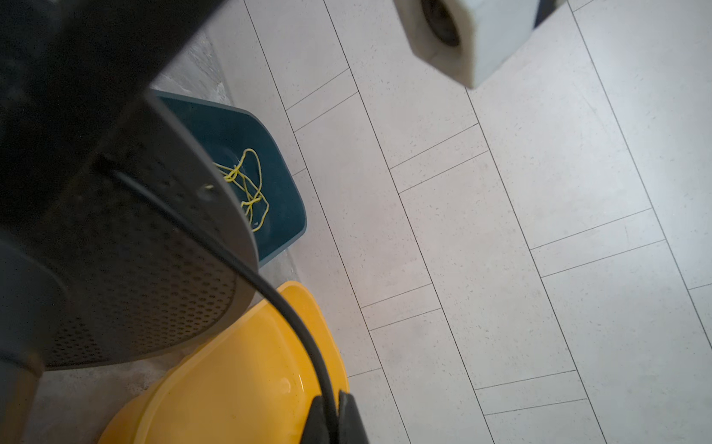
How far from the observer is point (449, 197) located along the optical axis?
1.423ft

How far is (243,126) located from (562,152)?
41.1 centimetres

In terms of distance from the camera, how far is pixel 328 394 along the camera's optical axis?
81 millimetres

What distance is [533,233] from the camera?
0.406m

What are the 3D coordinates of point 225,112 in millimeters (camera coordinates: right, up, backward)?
(-152, 116, -333)

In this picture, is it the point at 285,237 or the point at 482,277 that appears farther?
the point at 482,277

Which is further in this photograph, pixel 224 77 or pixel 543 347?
pixel 224 77

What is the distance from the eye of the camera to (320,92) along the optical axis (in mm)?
482

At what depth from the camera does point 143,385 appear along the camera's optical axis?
198 mm

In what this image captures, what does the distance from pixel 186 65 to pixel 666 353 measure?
70.7 centimetres

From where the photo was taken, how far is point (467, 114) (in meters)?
0.425

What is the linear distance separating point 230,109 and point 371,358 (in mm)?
398

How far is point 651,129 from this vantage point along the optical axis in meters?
0.372

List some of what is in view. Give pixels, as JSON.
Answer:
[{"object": "thin black cable", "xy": [250, 273]}]

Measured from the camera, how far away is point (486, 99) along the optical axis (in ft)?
1.372

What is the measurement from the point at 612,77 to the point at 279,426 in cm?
53.8

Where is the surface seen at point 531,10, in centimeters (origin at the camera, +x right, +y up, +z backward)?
(4.1, 4.6, -7.7)
